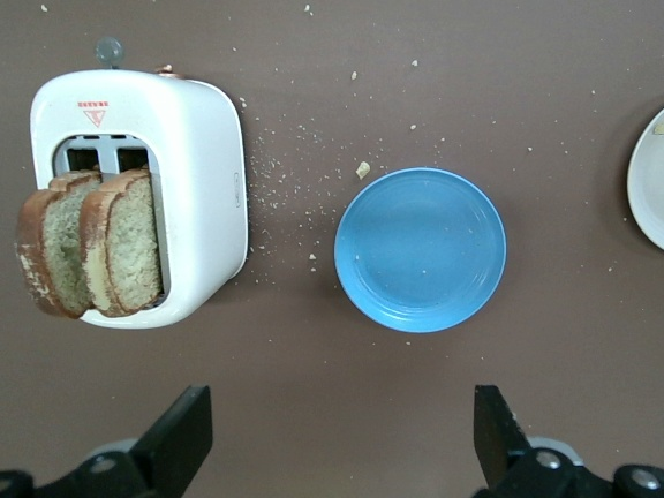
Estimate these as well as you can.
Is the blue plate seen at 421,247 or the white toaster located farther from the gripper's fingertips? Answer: the blue plate
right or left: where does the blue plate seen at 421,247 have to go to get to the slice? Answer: left
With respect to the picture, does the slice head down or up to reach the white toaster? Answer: up
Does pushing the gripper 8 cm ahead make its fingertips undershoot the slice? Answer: yes
